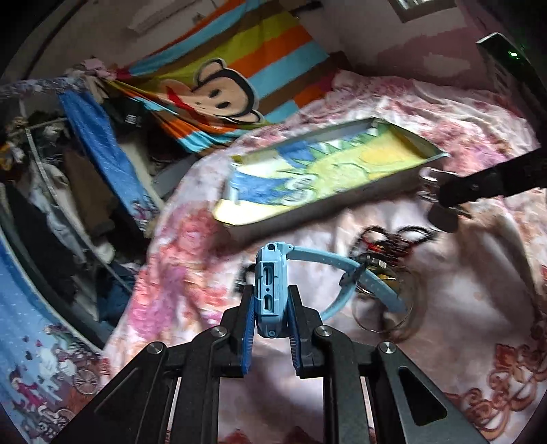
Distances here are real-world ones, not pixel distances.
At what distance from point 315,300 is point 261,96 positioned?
65.76 inches

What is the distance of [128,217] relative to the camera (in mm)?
919

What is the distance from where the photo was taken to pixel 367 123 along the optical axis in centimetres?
39.7

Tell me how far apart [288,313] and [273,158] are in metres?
0.406

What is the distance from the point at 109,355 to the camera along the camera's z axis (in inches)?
8.70

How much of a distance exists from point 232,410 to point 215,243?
252 mm

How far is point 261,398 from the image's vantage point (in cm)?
12.4

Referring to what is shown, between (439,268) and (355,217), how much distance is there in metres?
0.124

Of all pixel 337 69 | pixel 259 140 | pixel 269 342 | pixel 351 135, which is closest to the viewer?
pixel 269 342

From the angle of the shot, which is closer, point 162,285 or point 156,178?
point 162,285

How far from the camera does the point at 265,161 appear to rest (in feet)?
1.465

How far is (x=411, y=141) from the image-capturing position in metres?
0.295

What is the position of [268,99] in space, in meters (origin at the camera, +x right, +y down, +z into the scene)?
(-0.011, -1.087, 1.394)

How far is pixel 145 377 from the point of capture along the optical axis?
4.8 centimetres

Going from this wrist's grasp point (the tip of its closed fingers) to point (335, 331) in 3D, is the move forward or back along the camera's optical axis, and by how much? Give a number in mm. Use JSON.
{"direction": "back", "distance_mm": 55}

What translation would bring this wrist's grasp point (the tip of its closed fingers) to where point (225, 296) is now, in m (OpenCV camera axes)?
(-0.048, 0.029, 0.090)

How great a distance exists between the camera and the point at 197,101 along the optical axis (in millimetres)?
1288

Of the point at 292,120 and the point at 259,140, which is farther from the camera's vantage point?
the point at 292,120

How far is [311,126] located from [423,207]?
2.348 ft

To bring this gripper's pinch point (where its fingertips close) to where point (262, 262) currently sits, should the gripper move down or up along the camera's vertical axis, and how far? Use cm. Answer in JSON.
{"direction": "up", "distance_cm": 2.2}

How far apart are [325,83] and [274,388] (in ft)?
6.129

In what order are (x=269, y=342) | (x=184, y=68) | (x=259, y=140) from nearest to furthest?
(x=269, y=342), (x=259, y=140), (x=184, y=68)

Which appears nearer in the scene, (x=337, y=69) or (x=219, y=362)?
(x=219, y=362)

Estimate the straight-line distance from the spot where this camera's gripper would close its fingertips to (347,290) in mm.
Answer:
52

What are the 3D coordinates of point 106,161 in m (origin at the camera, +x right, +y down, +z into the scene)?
(-0.860, -0.401, 0.800)

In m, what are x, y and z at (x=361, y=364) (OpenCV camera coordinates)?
(0.033, 0.046, 0.061)

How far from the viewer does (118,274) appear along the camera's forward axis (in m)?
0.888
